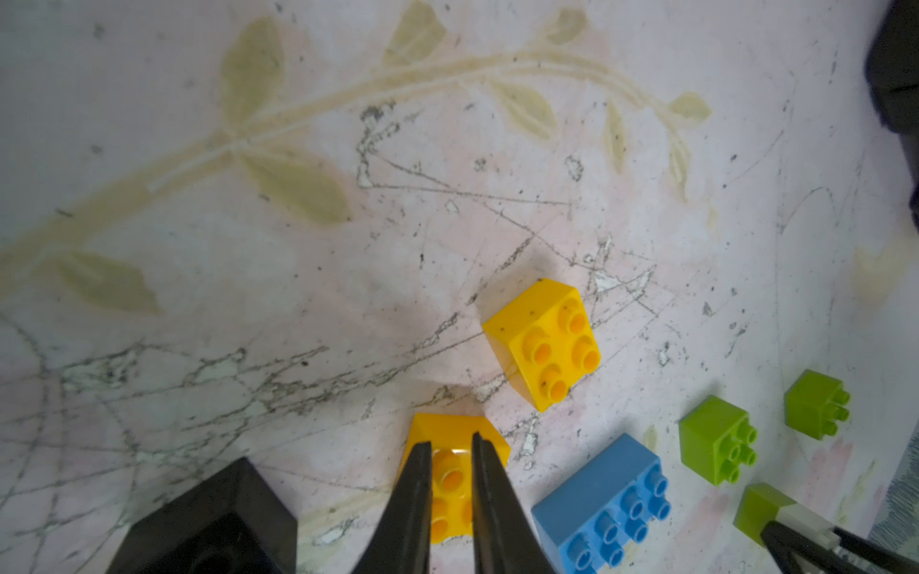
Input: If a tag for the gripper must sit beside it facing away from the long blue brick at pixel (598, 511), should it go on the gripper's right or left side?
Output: Left.
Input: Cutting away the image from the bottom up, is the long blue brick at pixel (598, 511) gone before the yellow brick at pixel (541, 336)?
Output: Yes.
